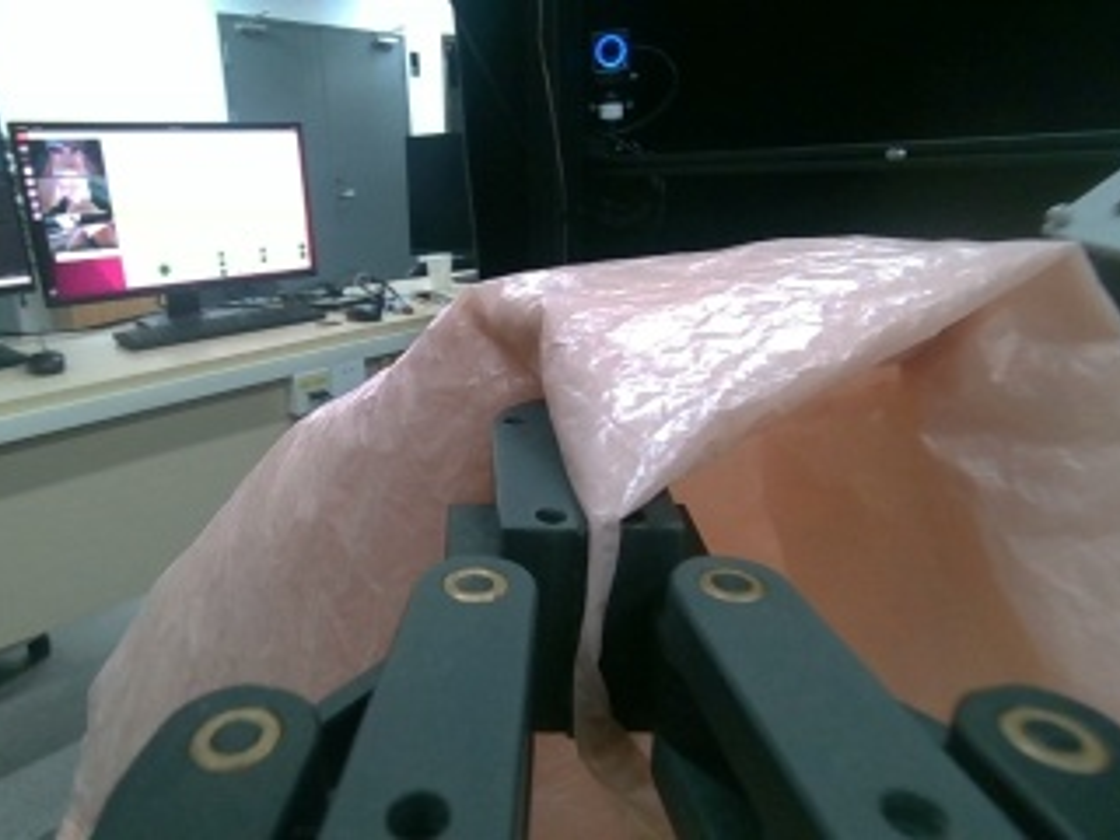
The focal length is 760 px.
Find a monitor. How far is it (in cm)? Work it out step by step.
Pixel: (166, 201)
Edge pixels: (29, 220), (309, 220)
Apparent size = 309 - 29 = 280 px
Real size ≈ 59.2 cm
Distance from the camera = focal length * real size / apparent size = 760 * 59.2 / 280 = 160.7 cm
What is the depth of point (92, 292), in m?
1.552
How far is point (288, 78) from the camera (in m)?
4.866
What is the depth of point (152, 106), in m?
4.338
